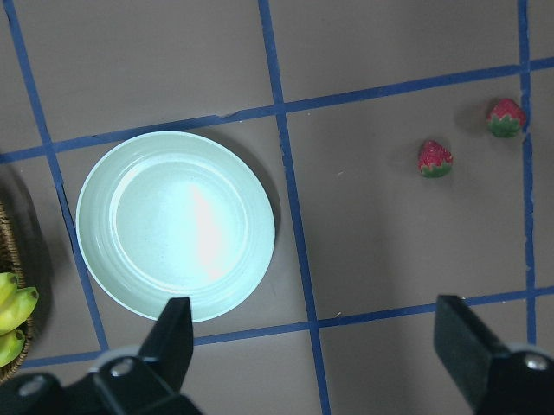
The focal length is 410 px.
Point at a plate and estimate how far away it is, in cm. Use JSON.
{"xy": [174, 222], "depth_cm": 42.1}
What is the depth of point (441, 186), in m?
0.415
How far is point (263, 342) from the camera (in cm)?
45.7
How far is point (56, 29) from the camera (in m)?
0.387
